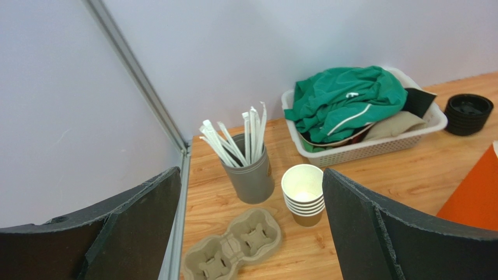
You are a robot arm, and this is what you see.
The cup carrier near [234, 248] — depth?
Roughly 20.3 in
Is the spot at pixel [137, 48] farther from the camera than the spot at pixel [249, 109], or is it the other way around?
The spot at pixel [249, 109]
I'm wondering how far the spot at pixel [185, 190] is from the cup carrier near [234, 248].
Roughly 10.9 in
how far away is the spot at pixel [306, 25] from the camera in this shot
Roughly 24.7 in
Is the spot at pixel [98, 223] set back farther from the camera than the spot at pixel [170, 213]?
Nope
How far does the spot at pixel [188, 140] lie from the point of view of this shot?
Roughly 34.6 in
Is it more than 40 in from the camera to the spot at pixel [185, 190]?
Nope
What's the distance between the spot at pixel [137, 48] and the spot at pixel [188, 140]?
Roughly 13.6 in
